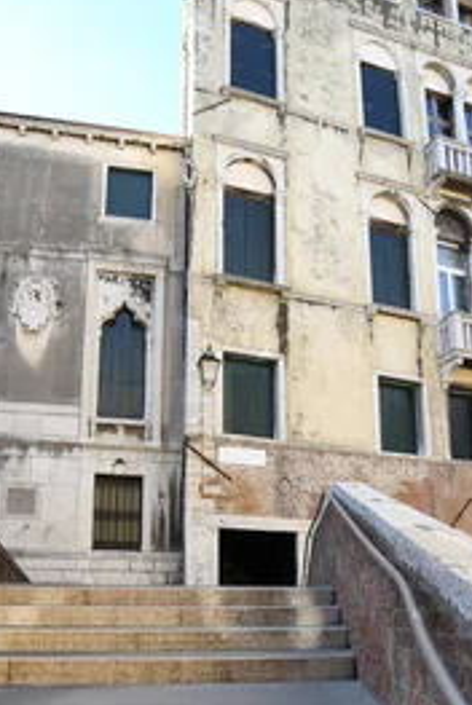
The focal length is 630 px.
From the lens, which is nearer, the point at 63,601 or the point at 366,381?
the point at 63,601

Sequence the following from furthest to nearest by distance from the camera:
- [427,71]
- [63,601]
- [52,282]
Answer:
1. [427,71]
2. [52,282]
3. [63,601]

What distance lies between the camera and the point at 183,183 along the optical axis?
15.7 m

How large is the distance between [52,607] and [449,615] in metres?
3.07

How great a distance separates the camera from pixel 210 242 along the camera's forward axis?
43.5 ft

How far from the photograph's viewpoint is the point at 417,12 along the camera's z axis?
58.8ft

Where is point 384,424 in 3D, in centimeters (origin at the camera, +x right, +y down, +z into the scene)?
(312, 163, 1331)

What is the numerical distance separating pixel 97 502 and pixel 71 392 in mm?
2373

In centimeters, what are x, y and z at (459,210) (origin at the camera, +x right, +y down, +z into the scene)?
(522, -308, 1597)

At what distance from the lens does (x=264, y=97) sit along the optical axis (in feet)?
49.2

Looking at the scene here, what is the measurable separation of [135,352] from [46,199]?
401cm

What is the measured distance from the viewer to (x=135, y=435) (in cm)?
1309

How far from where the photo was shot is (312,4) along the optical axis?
16588 millimetres

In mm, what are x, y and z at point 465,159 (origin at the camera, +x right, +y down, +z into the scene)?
(5325, -4232, 16182)

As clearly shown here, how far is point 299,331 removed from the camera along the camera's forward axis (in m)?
13.2

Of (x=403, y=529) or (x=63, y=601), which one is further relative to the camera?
(x=63, y=601)

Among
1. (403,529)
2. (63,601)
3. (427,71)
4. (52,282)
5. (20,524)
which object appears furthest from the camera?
(427,71)

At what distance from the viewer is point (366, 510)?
4.20m

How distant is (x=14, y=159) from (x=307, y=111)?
6.56 meters

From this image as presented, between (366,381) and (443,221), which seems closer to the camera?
(366,381)

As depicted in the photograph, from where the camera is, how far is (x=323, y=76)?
15.9 metres

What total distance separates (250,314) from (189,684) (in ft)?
32.1

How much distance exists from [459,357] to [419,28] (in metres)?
8.82
